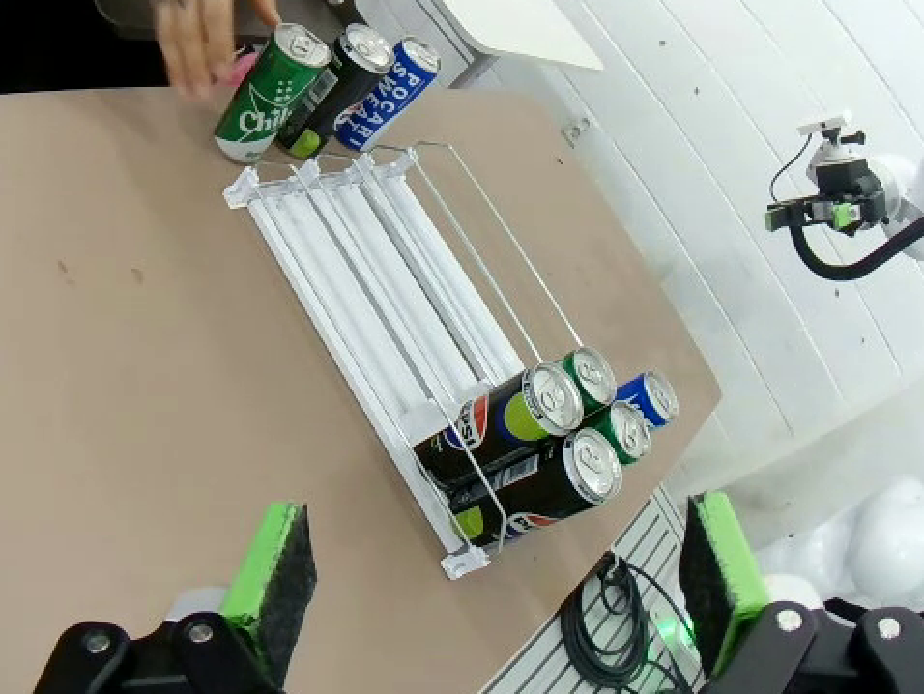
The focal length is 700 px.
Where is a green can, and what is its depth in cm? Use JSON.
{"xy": [292, 57], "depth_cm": 53.5}
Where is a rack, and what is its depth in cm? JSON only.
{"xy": [414, 337], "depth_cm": 63.7}
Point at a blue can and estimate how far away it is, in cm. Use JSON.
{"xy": [650, 393], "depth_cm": 58.2}
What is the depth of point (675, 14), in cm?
181.6
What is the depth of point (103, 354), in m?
0.45
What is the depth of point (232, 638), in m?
0.09
